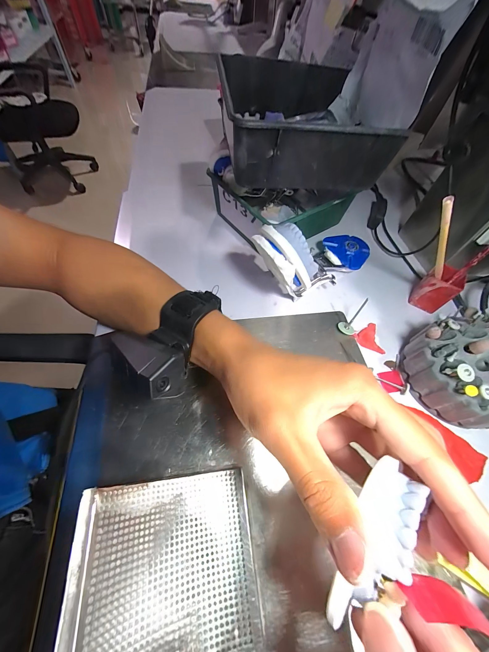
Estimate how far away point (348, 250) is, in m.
0.329
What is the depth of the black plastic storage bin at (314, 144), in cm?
26.7
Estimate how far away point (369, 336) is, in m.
0.283
